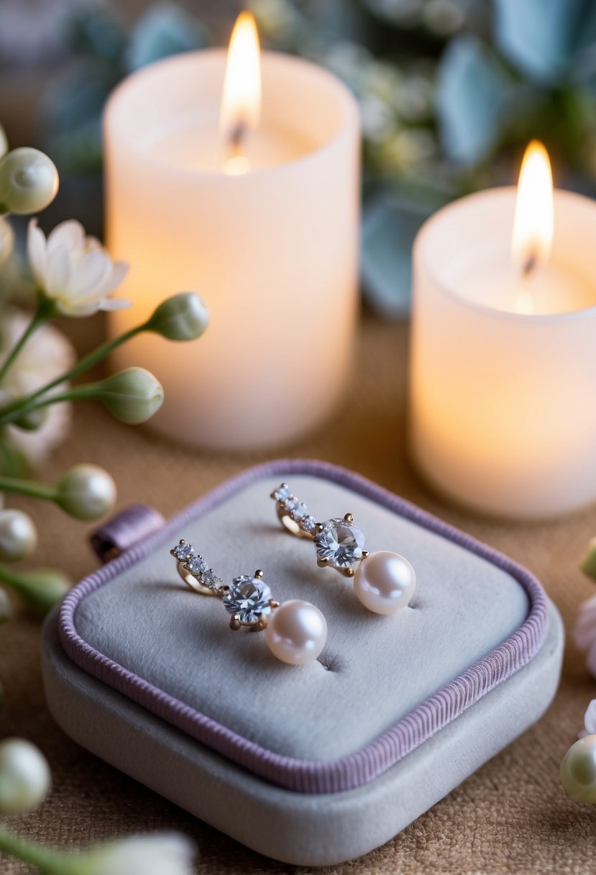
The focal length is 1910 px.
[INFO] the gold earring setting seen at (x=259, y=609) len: 2.6 cm
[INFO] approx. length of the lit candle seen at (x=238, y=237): 7.8 cm
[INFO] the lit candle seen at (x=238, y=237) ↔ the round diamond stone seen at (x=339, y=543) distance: 7.0 cm
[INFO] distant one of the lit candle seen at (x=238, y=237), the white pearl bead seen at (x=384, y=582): The lit candle
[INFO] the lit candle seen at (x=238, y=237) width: 4.5 cm
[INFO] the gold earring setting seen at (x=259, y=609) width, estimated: 0.8 cm
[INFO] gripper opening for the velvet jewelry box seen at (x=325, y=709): 5.8 cm
